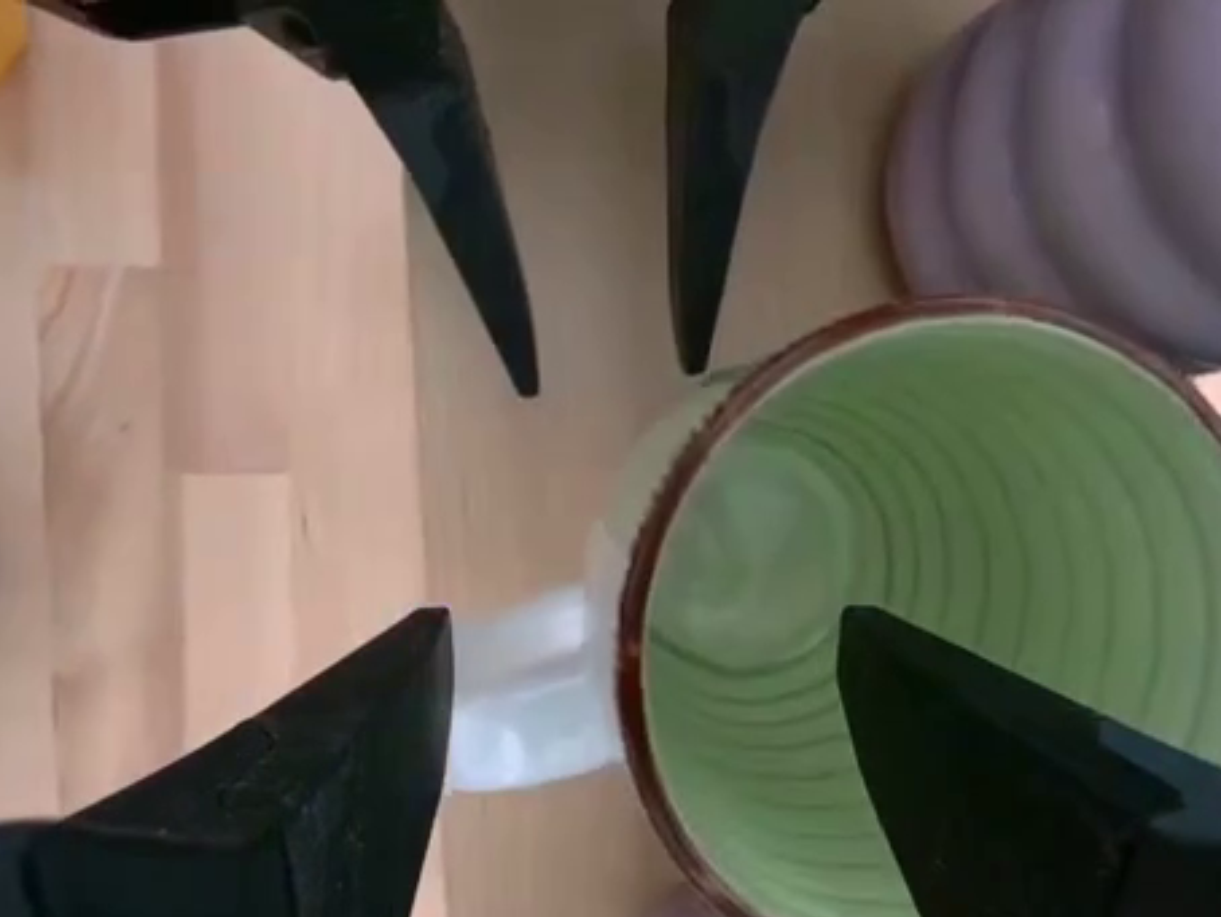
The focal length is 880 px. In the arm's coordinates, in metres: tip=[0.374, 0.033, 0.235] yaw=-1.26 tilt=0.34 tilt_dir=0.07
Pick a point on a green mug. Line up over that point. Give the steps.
Green mug: at (985, 539)
Spot straight below the gripper: (659, 641)
Gap right in the picture ≈ 0.066 m
Gap up in the picture ≈ 0.009 m
Picture right, in the arm's axes = (cos(yaw), sin(yaw)) = (cos(-1.26), sin(-1.26)) = (0.306, -0.952)
Picture up, in the arm's axes = (-sin(yaw), cos(yaw)) = (0.952, 0.306)
Move = gap right × picture right + gap up × picture up = 0.066 × (0.306, -0.952) + 0.009 × (0.952, 0.306) = (0.029, -0.060) m
Goal = tip + move = (0.374, 0.033) + (0.029, -0.060) = (0.403, -0.027) m
Length of the move = √(0.029² + (-0.060)²) = 0.067 m
Lined up already (within 0.02 m)? 0.067 ≥ 0.02, so no
